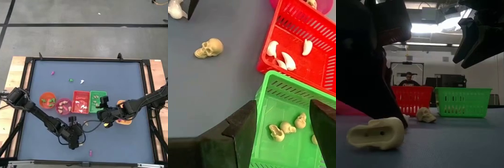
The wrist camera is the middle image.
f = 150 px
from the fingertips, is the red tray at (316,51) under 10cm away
nope
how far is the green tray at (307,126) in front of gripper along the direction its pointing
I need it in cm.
10.2
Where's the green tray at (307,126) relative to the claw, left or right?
right
